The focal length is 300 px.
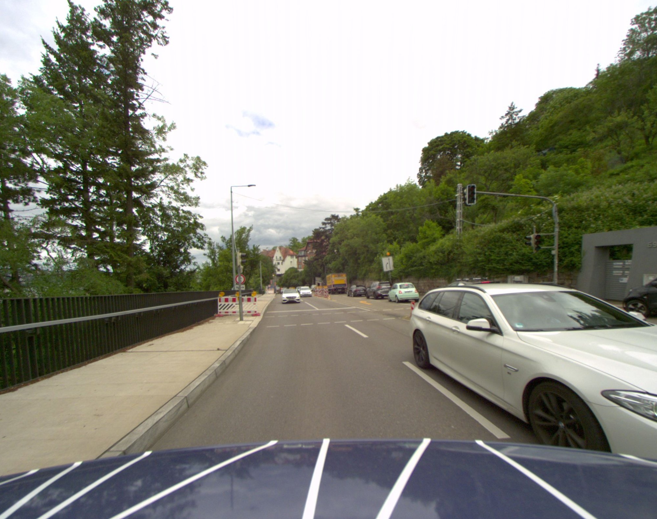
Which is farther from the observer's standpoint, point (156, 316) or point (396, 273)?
point (396, 273)

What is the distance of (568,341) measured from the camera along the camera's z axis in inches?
132

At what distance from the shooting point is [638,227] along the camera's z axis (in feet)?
45.9

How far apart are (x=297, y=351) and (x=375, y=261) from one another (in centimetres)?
3966

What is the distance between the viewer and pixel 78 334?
18.2 feet

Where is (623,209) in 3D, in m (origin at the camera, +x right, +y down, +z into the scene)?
(14.49, -2.39, 15.01)

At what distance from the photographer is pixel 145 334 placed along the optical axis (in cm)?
808

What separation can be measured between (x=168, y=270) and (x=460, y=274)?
768 inches

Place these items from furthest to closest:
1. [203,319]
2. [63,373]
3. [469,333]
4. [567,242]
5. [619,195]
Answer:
[619,195] > [567,242] > [203,319] > [63,373] > [469,333]

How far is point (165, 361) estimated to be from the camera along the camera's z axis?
6327mm

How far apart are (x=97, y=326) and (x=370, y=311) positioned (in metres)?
13.7

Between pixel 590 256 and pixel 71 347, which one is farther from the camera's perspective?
pixel 590 256

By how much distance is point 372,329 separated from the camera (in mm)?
10714

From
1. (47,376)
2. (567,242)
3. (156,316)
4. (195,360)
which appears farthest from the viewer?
(567,242)

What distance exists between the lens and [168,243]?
1690 centimetres

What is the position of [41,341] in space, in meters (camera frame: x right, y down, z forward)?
(-4.71, 1.35, 4.75)

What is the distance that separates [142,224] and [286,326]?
8.72 meters

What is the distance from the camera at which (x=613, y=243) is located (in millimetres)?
13428

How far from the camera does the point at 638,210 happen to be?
14813 mm

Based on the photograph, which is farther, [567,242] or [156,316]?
[567,242]

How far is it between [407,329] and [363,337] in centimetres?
357

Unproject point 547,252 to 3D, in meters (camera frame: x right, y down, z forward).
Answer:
(11.36, -0.33, 15.64)

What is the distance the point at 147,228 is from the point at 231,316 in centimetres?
644
